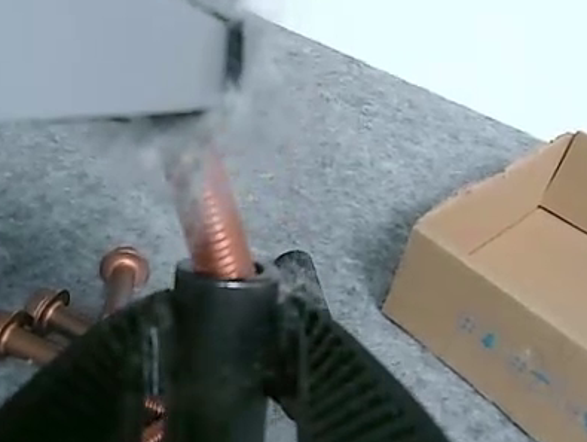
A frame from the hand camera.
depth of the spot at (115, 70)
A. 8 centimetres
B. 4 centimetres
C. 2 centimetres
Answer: A
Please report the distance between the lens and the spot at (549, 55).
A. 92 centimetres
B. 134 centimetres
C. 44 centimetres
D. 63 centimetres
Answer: C
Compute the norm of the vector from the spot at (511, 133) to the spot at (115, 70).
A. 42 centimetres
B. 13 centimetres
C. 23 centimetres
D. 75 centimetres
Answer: A
